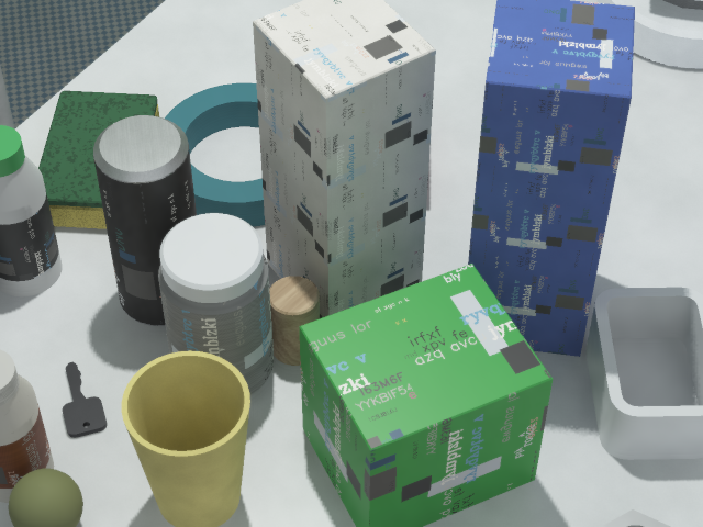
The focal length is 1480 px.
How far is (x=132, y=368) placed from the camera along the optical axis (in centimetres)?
88.5

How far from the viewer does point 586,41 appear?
0.758m

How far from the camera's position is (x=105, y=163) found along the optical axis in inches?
31.91

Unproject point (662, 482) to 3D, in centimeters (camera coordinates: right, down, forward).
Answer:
(17.5, 12.3, 83.4)

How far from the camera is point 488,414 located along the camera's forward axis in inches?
29.82

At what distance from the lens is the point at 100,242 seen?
95.1 cm

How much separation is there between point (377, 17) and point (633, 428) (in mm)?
267

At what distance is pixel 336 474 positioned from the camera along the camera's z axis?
81.5cm

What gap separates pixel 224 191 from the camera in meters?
0.948

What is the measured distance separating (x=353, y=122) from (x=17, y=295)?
0.272 m

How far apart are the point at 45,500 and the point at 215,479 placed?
0.093 m

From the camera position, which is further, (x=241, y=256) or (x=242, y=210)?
(x=242, y=210)

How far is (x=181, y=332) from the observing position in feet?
2.690

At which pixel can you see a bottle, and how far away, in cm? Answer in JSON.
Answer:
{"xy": [0, 422], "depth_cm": 77.1}

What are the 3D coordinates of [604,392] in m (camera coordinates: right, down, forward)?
(0.143, 0.073, 0.835)

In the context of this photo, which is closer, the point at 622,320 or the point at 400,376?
the point at 400,376

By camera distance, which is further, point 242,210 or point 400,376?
point 242,210

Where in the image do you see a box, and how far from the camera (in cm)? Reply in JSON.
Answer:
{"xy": [550, 160], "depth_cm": 77.2}

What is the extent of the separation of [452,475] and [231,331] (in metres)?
0.144

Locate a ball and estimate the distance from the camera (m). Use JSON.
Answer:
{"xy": [45, 500], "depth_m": 0.781}
